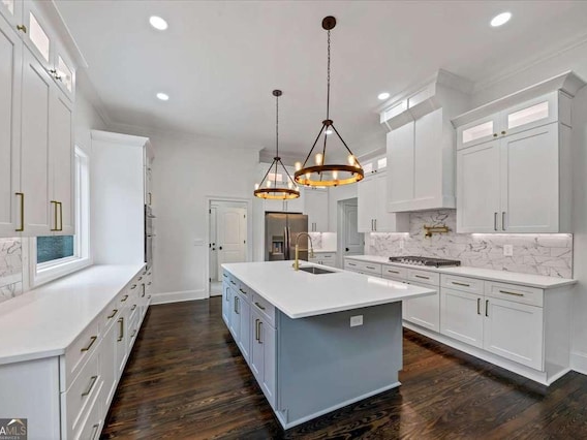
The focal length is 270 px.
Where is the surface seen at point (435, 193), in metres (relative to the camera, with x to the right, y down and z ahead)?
(1.83, -0.34, 3.42)

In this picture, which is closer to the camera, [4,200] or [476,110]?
[4,200]

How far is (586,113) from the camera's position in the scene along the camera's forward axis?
258 cm

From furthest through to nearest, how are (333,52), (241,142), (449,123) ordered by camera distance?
(241,142)
(449,123)
(333,52)

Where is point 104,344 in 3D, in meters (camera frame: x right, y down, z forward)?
(-1.31, 0.87, 1.84)

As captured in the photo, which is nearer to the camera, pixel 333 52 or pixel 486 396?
pixel 486 396

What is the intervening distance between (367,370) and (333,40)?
9.74 feet

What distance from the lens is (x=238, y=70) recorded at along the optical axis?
3.06 metres

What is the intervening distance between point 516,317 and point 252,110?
13.4 feet

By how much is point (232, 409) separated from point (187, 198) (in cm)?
396

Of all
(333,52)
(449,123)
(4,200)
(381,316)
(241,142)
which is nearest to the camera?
(4,200)

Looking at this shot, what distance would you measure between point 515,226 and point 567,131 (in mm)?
1027

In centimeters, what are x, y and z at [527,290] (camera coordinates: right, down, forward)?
(217, 66, 246)

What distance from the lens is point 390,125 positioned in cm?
402

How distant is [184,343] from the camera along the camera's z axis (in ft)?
10.4

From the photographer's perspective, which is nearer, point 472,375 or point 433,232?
point 472,375

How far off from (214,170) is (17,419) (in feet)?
15.2

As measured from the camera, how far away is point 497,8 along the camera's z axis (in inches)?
86.7

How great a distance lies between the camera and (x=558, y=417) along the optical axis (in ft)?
6.39

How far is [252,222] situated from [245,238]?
36 cm

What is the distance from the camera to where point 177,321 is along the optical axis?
3.91m

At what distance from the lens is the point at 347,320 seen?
6.64 ft

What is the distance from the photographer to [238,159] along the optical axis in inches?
219
